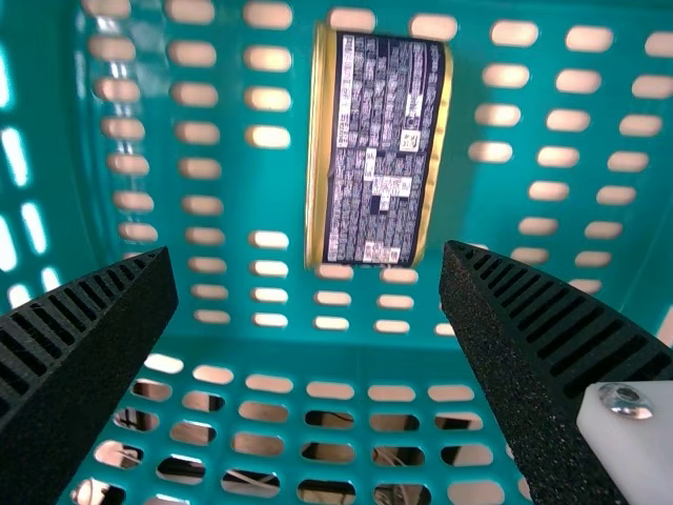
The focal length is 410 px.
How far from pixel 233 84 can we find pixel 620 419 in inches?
7.53

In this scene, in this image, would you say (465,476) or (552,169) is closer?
(465,476)

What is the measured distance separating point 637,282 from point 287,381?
207mm

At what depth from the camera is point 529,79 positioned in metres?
0.191

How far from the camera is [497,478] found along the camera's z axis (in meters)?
0.189

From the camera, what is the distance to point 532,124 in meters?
0.200

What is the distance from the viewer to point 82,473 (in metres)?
0.180

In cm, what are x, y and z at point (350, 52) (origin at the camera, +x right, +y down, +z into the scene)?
(0.5, -6.7, 14.2)

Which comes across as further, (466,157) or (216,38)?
(466,157)

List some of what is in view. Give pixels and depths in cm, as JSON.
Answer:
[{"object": "can", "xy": [379, 158], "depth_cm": 15.5}]

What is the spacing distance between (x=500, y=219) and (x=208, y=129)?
158mm

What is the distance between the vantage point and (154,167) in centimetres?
21.1

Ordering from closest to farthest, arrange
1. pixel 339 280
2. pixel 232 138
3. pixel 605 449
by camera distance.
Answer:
pixel 605 449
pixel 232 138
pixel 339 280

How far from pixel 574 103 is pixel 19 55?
250mm

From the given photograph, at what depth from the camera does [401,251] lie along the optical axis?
17.2 centimetres

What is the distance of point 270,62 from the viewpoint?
190 mm

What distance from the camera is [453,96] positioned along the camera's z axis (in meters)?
0.195

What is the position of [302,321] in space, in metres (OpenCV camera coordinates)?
(-0.021, 0.045, 0.248)
